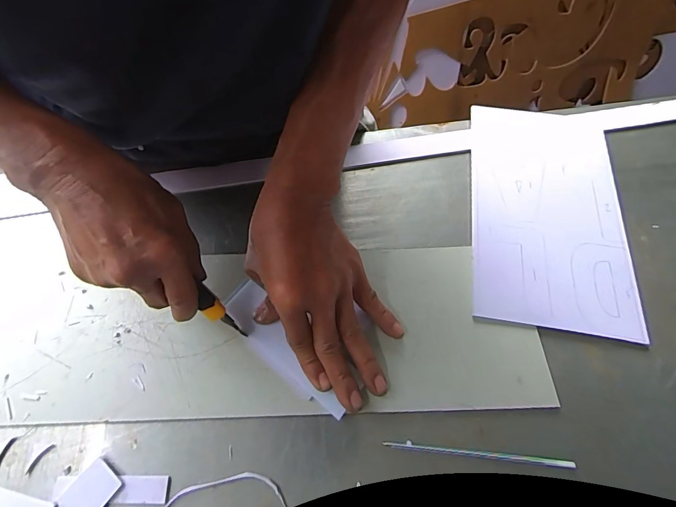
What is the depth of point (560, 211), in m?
0.379
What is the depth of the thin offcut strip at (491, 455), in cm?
28.6
